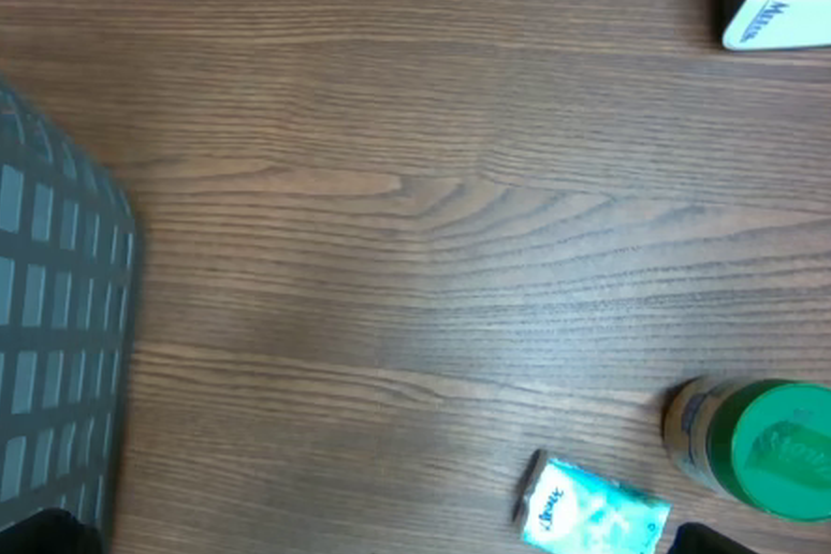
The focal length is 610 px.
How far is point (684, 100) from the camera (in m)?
0.373
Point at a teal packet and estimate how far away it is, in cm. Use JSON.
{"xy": [588, 519], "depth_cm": 34.3}
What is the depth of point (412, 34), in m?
0.388
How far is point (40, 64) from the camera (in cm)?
40.8
